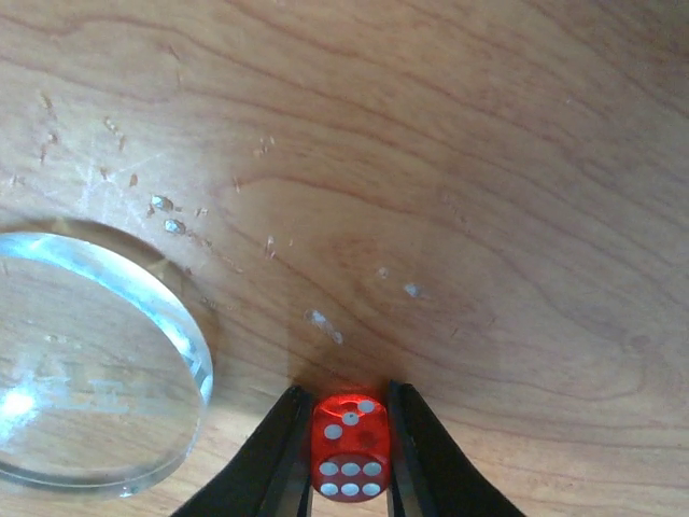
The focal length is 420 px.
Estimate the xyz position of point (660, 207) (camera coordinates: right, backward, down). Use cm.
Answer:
(5.9, -7.9, -0.9)

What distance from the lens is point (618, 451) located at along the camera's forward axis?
0.107m

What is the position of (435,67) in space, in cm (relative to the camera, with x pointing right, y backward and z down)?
(1.4, -6.7, -3.0)

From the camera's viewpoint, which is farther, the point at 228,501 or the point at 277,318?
the point at 277,318

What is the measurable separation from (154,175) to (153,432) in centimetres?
5.9

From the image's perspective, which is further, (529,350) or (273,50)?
(529,350)

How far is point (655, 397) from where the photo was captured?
0.326 feet

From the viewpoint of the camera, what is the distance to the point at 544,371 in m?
0.095

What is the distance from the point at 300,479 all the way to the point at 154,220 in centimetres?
5.9

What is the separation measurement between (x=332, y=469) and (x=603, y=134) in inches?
3.23

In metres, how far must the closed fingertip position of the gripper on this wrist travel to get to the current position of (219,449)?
0.035

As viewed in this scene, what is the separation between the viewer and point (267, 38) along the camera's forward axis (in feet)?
0.212

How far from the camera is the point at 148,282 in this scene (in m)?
0.080

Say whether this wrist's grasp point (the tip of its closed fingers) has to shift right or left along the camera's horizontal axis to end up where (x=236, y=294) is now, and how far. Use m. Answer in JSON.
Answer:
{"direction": "left", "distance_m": 0.023}

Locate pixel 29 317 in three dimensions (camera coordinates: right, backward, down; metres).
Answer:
(-0.062, -0.081, 0.012)

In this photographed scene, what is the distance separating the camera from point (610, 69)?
0.068 metres

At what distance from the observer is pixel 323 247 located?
8.0 centimetres

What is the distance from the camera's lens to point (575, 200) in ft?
0.254

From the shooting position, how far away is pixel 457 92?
0.226 ft

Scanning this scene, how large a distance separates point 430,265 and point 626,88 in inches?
1.74

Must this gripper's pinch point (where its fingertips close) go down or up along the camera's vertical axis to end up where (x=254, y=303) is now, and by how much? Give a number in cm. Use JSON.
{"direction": "up", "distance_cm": 2.5}

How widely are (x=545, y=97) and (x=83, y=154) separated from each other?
7.8 centimetres

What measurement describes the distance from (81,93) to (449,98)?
59 mm

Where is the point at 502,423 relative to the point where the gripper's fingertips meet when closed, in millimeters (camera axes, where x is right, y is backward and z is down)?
(37, -6, 6)

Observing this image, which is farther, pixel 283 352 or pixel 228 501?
pixel 283 352
